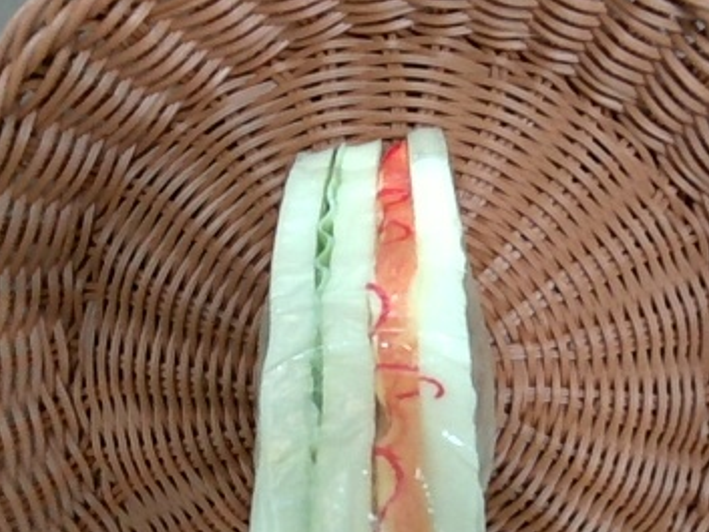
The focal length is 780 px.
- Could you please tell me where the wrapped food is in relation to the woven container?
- The wrapped sandwich is in the wicker basket.
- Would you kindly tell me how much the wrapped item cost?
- Sorry, I can't tell its price from the photo.
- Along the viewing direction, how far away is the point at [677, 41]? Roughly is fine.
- 213mm
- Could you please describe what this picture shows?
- The picture shows a wrapped sandwich with pale bread and an orange-red filling, lying in a brown wicker basket.
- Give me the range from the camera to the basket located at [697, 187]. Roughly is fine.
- 240mm
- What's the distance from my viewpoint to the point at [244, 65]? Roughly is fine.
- 251mm
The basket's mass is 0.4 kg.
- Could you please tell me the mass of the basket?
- It is 0.4 kg.
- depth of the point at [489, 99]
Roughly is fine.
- 247mm
